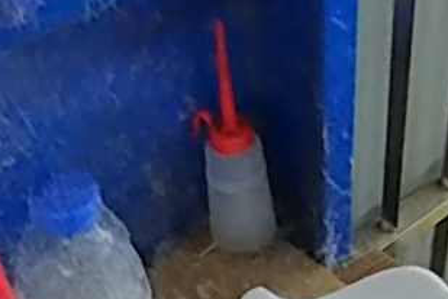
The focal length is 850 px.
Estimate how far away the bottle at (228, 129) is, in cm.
63.4
